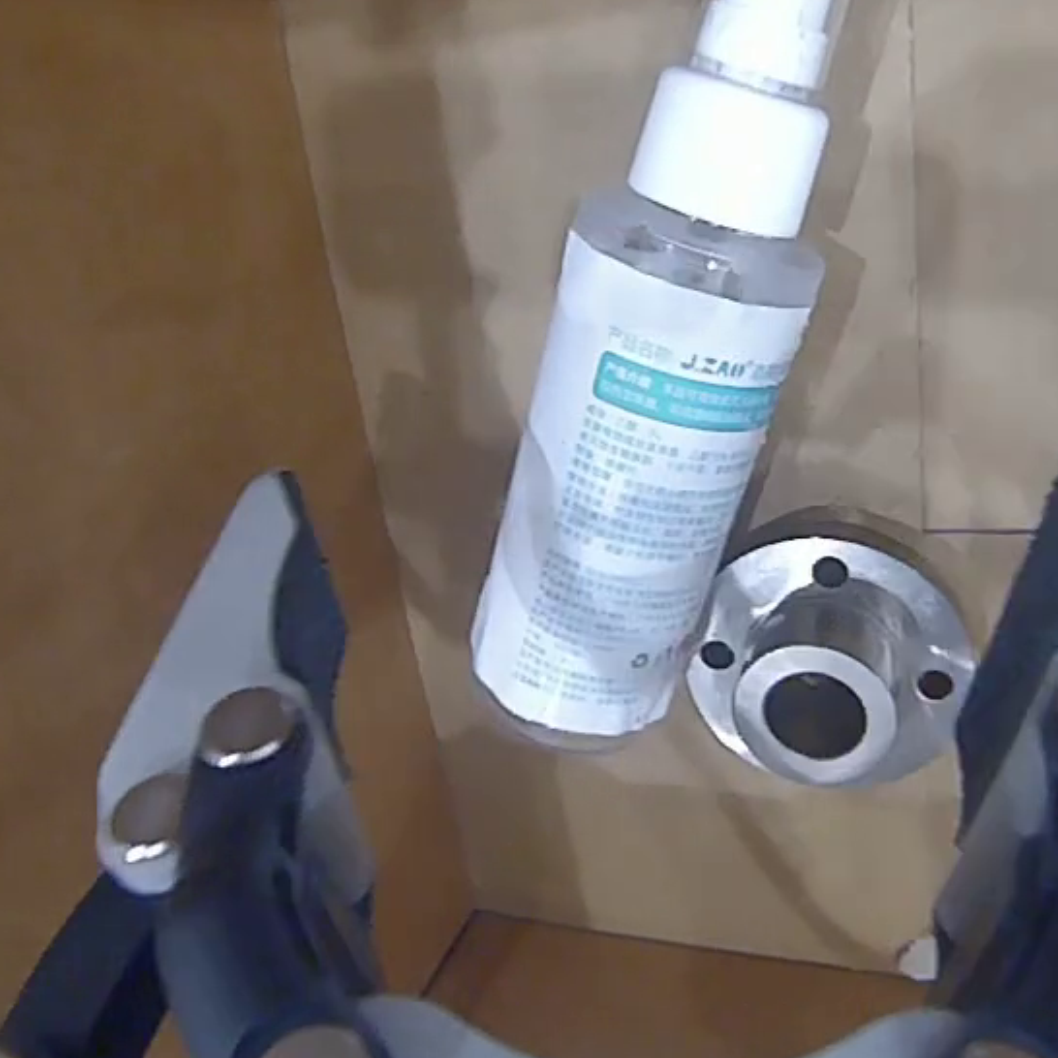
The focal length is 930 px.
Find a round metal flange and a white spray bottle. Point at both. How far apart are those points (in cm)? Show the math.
Round metal flange: pixel (834, 665), depth ≈ 15.8 cm
White spray bottle: pixel (686, 295), depth ≈ 12.9 cm
Offset in the image plane ≈ 6.3 cm
Depth offset = 15.8 − 12.9 = 2.9 cm
Total distance = √(offset in the image plane² + depth offset²) = √(6.3² + 2.9²) = 6.9 cm
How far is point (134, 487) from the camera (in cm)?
14.2
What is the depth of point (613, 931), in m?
0.224
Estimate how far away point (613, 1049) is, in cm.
19.3
